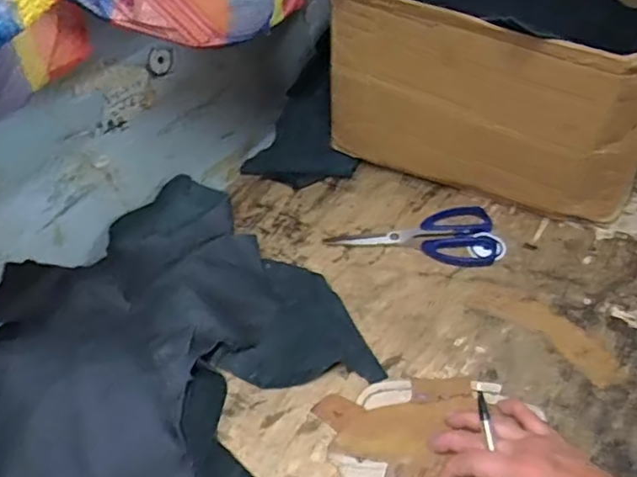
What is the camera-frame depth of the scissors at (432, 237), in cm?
65.0
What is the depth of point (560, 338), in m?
0.54
